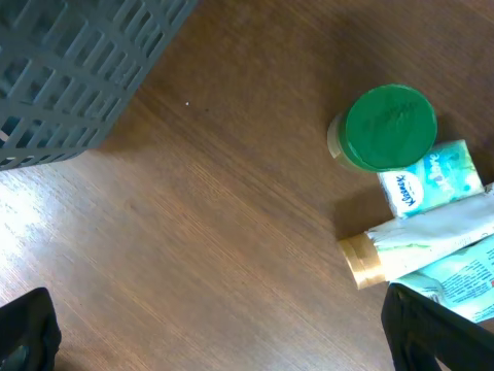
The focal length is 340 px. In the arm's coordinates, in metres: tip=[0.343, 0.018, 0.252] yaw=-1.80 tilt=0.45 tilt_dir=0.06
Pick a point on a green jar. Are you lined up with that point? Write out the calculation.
Green jar: pixel (381, 135)
Spot straight below the gripper: (254, 213)
Gap right in the image ≈ 0.099 m
Gap up in the image ≈ 0.070 m
Image right, in the arm's axes = (cos(yaw), sin(yaw)) = (cos(-1.80), sin(-1.80)) = (-0.227, -0.974)
Image up, in the arm's axes = (-sin(yaw), cos(yaw)) = (0.974, -0.227)
Move = gap right * image right + gap up * image up = 0.099 * (-0.227, -0.974) + 0.070 * (0.974, -0.227) = (0.046, -0.112) m
Goal = tip + move = (0.343, 0.018) + (0.046, -0.112) = (0.389, -0.094) m
Length of the move = sqrt(0.046^2 + (-0.112)^2) = 0.121 m
Lined up (within 0.02 m)? 0.121 >= 0.02, so no
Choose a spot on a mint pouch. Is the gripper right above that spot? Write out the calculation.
Mint pouch: pixel (438, 180)
Spot straight below the gripper: (254, 213)
Gap right in the image ≈ 0.166 m
Gap up in the image ≈ 0.038 m
Image right, in the arm's axes = (cos(yaw), sin(yaw)) = (cos(-1.80), sin(-1.80)) = (-0.227, -0.974)
Image up, in the arm's axes = (-sin(yaw), cos(yaw)) = (0.974, -0.227)
Move = gap right * image right + gap up * image up = 0.166 * (-0.227, -0.974) + 0.038 * (0.974, -0.227) = (-0.001, -0.170) m
Goal = tip + move = (0.343, 0.018) + (-0.001, -0.170) = (0.342, -0.152) m
Length of the move = sqrt((-0.001)^2 + (-0.170)^2) = 0.170 m
Lined up (within 0.02 m)? 0.170 >= 0.02, so no
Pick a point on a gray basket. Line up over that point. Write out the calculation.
Gray basket: pixel (18, 76)
Spot straight below the gripper: (254, 213)
Gap right in the image ≈ -0.126 m
Gap up in the image ≈ 0.092 m
Image right, in the arm's axes = (cos(yaw), sin(yaw)) = (cos(-1.80), sin(-1.80)) = (-0.227, -0.974)
Image up, in the arm's axes = (-sin(yaw), cos(yaw)) = (0.974, -0.227)
Move = gap right * image right + gap up * image up = -0.126 * (-0.227, -0.974) + 0.092 * (0.974, -0.227) = (0.118, 0.102) m
Goal = tip + move = (0.343, 0.018) + (0.118, 0.102) = (0.461, 0.120) m
Length of the move = sqrt(0.118^2 + 0.102^2) = 0.156 m
Lined up before the move (within 0.02 m)? 0.156 >= 0.02, so no
